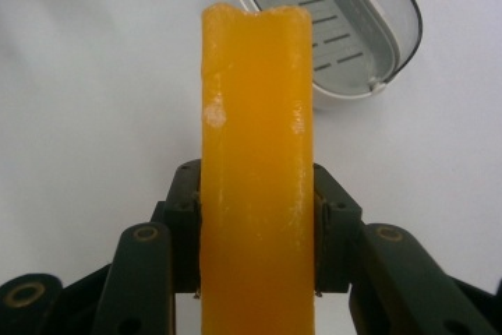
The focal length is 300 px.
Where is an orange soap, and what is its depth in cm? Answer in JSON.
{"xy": [257, 172], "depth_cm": 7.8}
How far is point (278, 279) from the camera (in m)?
0.076
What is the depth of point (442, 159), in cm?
21.9
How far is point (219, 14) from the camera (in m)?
0.080
